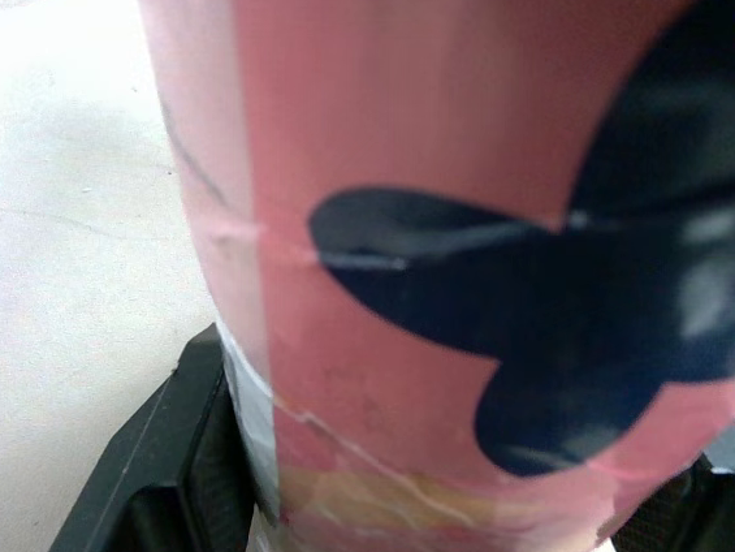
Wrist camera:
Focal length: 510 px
Measured from the camera, the closer of pixel (39, 401) and pixel (122, 253) is pixel (39, 401).
The camera sees pixel (80, 193) at a depth of 135 millimetres.
The camera sees pixel (237, 438) at a depth of 69 millimetres.
Out of pixel (623, 540) and pixel (139, 279), the one further from the camera is pixel (139, 279).
Along the camera's viewing axis, pixel (286, 490) is 63 millimetres out.
